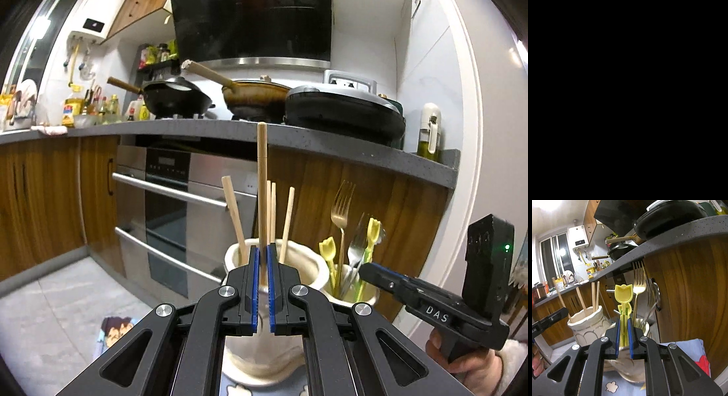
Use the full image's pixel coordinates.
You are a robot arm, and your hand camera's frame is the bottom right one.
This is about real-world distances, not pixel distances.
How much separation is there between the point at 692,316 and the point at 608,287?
30.99 inches

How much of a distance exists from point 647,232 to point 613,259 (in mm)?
786

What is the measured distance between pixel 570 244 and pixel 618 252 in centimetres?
121.2

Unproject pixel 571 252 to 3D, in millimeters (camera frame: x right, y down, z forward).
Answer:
(-1179, -947, 1462)

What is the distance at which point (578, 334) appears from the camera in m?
0.139

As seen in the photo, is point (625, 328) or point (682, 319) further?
point (682, 319)

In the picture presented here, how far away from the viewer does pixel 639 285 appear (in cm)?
17.2

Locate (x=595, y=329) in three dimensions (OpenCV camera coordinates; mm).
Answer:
(-60, 55, 147)

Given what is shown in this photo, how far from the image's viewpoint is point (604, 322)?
6.59 inches

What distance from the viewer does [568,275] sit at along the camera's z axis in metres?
1.322

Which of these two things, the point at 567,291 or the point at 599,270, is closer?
the point at 567,291

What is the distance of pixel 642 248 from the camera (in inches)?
12.08

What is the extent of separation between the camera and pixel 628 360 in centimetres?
10.8

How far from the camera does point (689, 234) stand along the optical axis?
0.151 m

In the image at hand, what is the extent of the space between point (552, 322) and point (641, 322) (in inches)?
6.30

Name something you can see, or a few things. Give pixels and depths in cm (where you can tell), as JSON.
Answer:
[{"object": "gold fork", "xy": [639, 284], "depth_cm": 17.2}, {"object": "yellow spoon", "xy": [623, 293], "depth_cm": 14.1}, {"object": "silver fork", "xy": [652, 296], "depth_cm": 13.5}, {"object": "small jar", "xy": [646, 328], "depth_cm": 13.2}, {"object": "blue patterned cloth", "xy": [698, 352]}]

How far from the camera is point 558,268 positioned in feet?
4.787

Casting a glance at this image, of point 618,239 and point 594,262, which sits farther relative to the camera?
point 594,262
